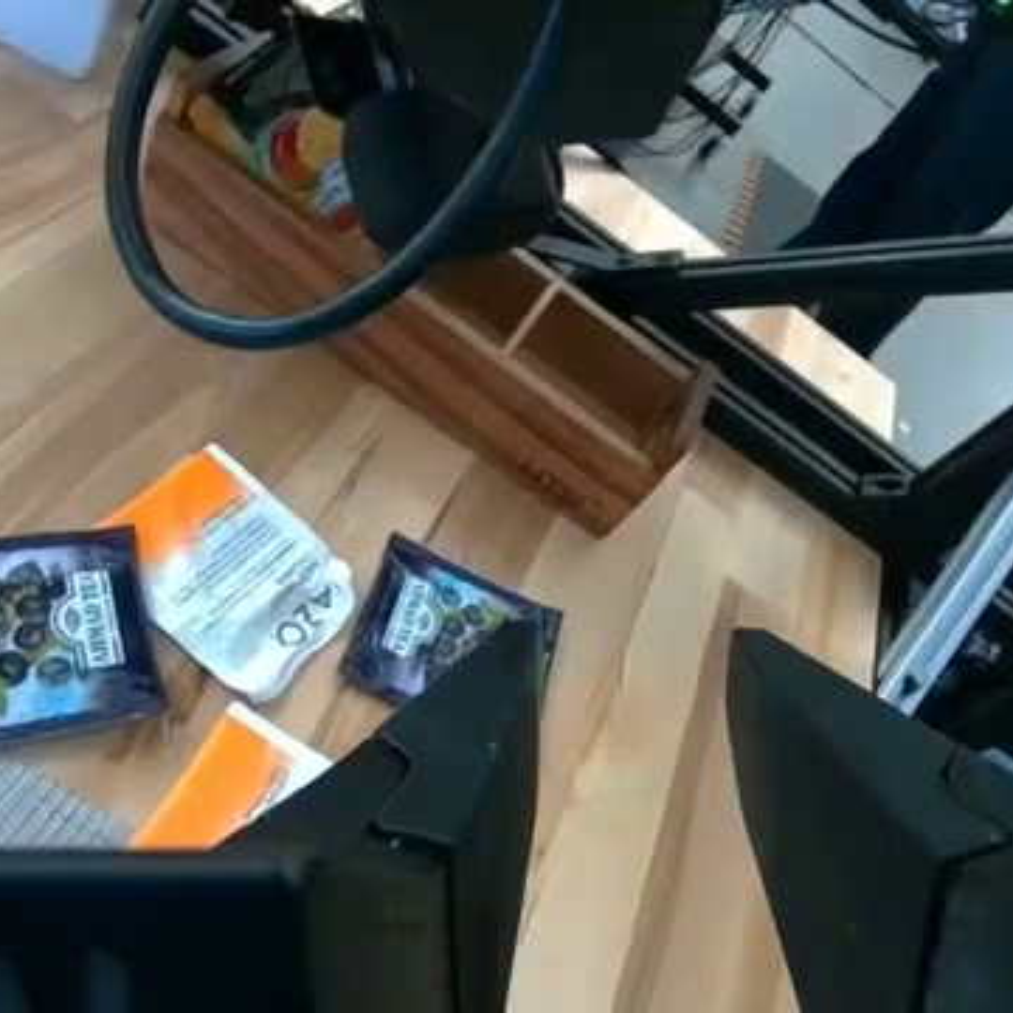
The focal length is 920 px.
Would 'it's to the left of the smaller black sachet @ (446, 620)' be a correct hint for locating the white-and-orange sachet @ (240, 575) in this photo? yes
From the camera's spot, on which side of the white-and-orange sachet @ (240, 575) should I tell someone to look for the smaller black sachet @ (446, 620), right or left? right
